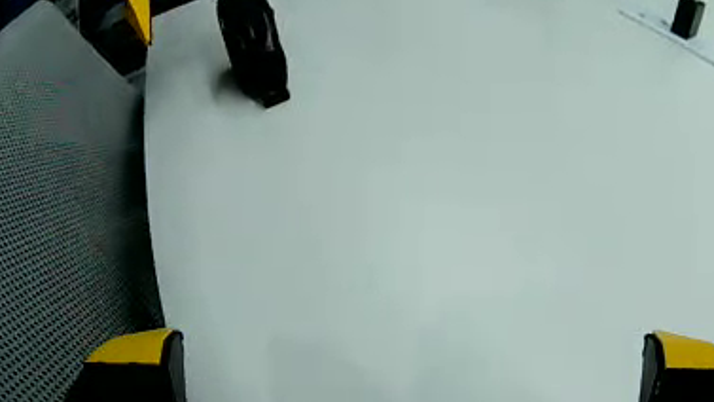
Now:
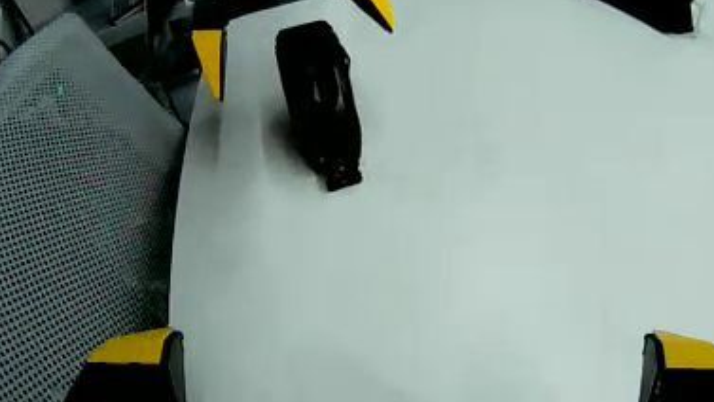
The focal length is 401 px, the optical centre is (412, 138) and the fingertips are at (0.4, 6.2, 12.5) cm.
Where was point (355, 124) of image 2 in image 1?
[282, 57]
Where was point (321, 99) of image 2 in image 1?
[254, 36]
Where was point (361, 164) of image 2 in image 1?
[289, 87]
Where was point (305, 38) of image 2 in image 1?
[239, 0]
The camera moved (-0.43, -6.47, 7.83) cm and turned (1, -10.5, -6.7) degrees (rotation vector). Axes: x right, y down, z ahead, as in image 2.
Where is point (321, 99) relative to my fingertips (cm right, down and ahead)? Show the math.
In image 1: (254, 36)
Lens distortion: too large to triangulate
Depth by eye ≈ 25.3 cm
Right of the camera ≈ -5.9 cm
Down from the camera ≈ -2.5 cm
From the fingertips = (right, down, depth) - fingertips = (-5.9, -2.5, 25.3) - (0.4, 6.2, 12.5) = (-6.3, -8.7, 12.8) cm
Would closing now pinch that exact spot? no
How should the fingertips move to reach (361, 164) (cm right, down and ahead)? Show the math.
In image 1: (289, 87)
Lens distortion: small
Without the rotation = (289, 87) rotated by (-1, 10.5, 6.7) degrees = (372, 87)
Parallax in y = 87 - 164 = -77 px
Pixels from centre = 87 - 138 = -51 px
Depth = (focal length × move down - pixels from centre × move ahead) / parallax = (401 × (-6.47) - (-51) × 7.83) / (-77) = (-2594.47 - (-399.33)) / (-77) = -2195.14 / (-77) = 28.5 cm
Right of the camera = (x - centre x) × depth / focal length = (361 - 412) × 28.5 / 401 = -3.6 cm
Down from the camera = (y - centre y) × depth / focal length = (164 - 138) × 28.5 / 401 = 1.8 cm
From the fingertips = (right, down, depth) - fingertips = (-3.6, 1.8, 28.5) - (0.4, 6.2, 12.5) = (-4.0, -4.4, 16.0) cm
Would closing now pinch that exact spot? no
